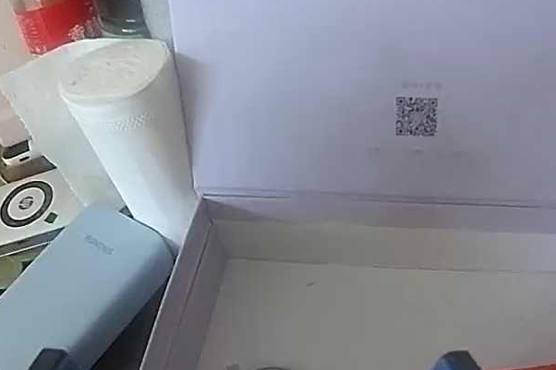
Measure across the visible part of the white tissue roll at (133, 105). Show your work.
Physical size ≈ 9.8 cm
Edge pixels: (101, 48), (193, 210)
Apparent size = √((193 - 101)² + (210 - 48)²) = 186 px
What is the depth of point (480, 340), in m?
0.269
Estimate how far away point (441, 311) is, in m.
0.285
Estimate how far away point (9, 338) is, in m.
0.289
